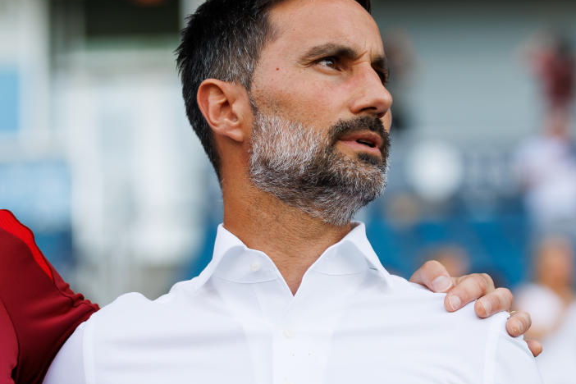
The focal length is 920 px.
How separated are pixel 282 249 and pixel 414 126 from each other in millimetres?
7879

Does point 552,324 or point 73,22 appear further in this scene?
point 73,22

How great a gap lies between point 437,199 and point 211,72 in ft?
18.7

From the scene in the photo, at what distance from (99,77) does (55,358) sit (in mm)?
9220

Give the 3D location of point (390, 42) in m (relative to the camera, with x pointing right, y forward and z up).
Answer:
(0.98, 8.71, 1.42)

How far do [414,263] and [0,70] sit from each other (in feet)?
18.5

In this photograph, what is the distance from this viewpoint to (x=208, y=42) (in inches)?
85.4

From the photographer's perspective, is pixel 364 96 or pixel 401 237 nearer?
pixel 364 96

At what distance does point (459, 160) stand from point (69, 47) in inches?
204

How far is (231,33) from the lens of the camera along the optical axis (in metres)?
2.09

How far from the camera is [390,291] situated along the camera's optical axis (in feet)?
5.90

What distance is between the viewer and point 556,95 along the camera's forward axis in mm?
9334

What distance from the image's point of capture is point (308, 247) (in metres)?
1.91

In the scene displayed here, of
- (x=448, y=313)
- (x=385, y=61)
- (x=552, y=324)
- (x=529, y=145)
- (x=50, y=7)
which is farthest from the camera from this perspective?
(x=50, y=7)

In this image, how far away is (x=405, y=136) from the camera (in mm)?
7899

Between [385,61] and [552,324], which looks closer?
[385,61]

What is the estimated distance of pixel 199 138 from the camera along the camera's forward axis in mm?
2221

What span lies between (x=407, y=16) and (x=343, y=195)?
366 inches

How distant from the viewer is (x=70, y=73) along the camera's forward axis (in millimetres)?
10620

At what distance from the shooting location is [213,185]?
7569 millimetres

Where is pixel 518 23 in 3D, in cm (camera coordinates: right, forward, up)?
(270, 1071, 197)

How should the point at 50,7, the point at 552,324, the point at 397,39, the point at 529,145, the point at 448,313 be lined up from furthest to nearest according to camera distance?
the point at 50,7 → the point at 397,39 → the point at 529,145 → the point at 552,324 → the point at 448,313

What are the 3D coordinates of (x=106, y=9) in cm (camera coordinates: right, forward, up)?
(-212, 1077, 213)
